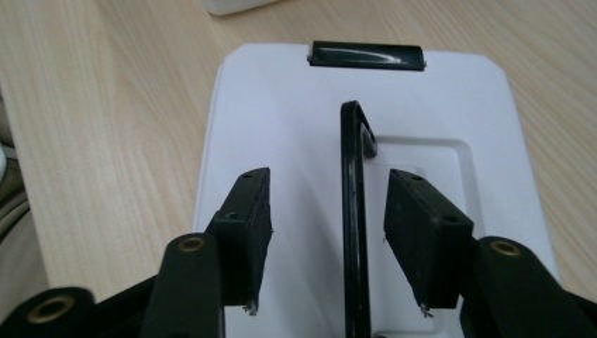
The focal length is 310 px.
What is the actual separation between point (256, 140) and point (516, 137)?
0.475 feet

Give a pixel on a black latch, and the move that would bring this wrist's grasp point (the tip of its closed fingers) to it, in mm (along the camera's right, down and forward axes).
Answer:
[366, 55], offset (32, -74, 69)

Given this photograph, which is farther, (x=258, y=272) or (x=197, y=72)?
(x=197, y=72)

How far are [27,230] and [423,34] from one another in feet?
1.164

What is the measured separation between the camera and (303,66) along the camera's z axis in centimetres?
18.1

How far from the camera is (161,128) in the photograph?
0.196 meters

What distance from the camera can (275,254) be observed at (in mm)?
147

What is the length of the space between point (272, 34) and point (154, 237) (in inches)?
6.26

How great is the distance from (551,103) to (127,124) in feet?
0.946

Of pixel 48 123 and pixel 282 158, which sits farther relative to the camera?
pixel 48 123

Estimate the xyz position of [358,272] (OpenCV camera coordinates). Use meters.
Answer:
(0.022, 0.038, 0.113)

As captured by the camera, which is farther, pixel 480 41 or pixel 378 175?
pixel 480 41

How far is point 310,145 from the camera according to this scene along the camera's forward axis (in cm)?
16.6

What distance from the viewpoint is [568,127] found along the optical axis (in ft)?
0.678

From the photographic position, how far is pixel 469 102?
17.7cm

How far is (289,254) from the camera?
0.147 metres

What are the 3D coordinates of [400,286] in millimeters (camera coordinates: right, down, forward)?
(48, 56, 144)

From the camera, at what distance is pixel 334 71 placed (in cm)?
18.1
